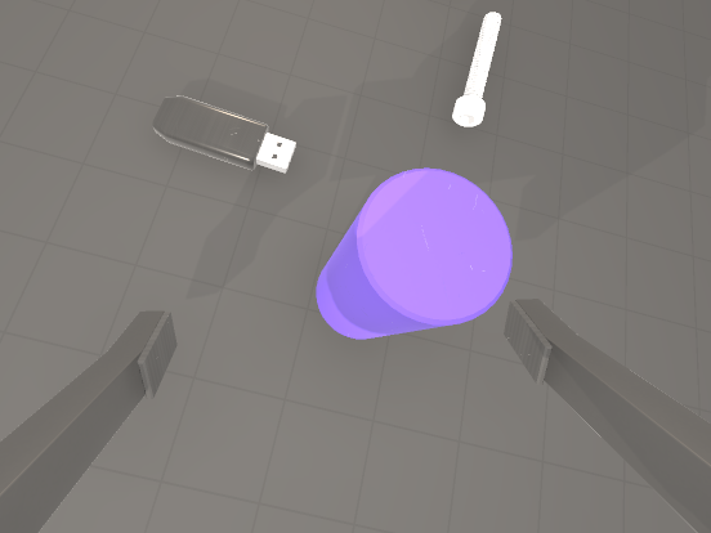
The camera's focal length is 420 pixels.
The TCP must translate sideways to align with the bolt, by 5.7 cm right.
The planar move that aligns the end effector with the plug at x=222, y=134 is 4.2 cm left and 4.8 cm up.
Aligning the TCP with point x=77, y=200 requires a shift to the left.
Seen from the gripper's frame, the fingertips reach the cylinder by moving 1.2 cm right, 4.1 cm up and 3.5 cm back.
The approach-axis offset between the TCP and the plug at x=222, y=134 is 5.1 cm.
